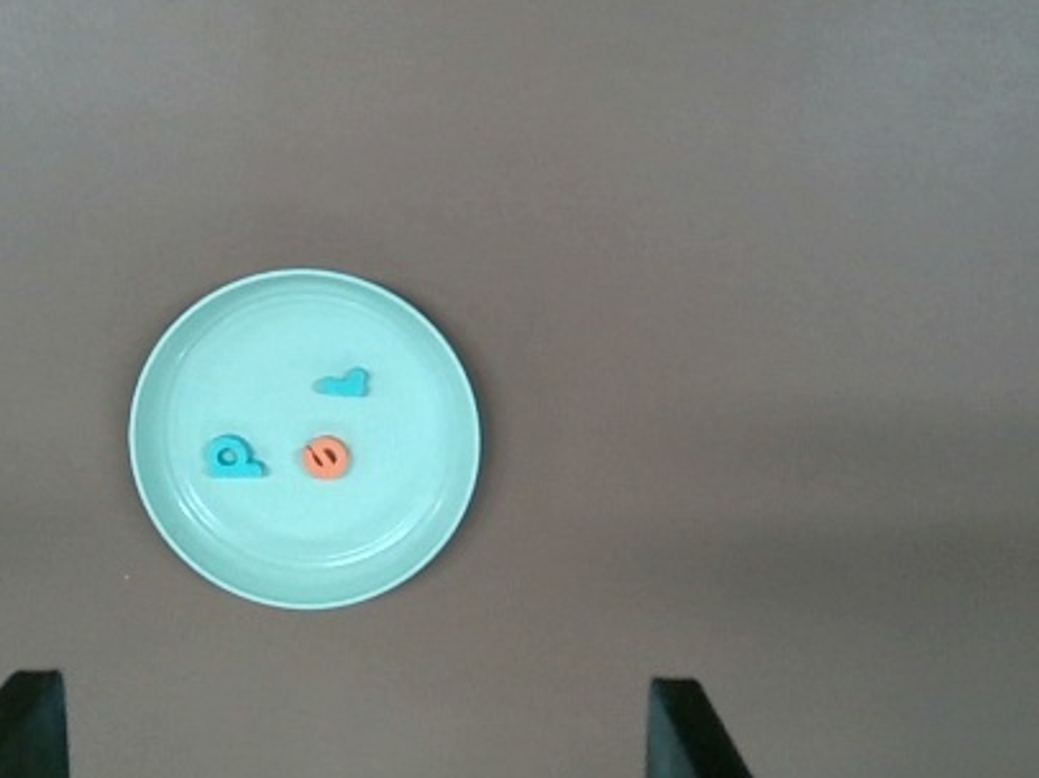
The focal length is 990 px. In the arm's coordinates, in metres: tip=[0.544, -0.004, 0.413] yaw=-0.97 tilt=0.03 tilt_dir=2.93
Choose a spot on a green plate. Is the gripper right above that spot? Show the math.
Green plate: at (246, 346)
Where the gripper would land: (422, 346)
Gap right in the picture ≈ -0.101 m
Gap up in the picture ≈ 0.000 m
Picture right, in the arm's axes = (cos(yaw), sin(yaw)) = (cos(-0.97), sin(-0.97)) = (0.565, -0.825)
Picture up, in the arm's axes = (-sin(yaw), cos(yaw)) = (0.825, 0.565)
Move = gap right × picture right + gap up × picture up = -0.101 × (0.565, -0.825) + 0.000 × (0.825, 0.565) = (-0.057, 0.083) m
Target = tip + move = (0.544, -0.004) + (-0.057, 0.083) = (0.487, 0.079) m
Distance to move = √((-0.057)² + 0.083²) = 0.101 m
Lined up (within 0.02 m)? 0.101 ≥ 0.02, so no
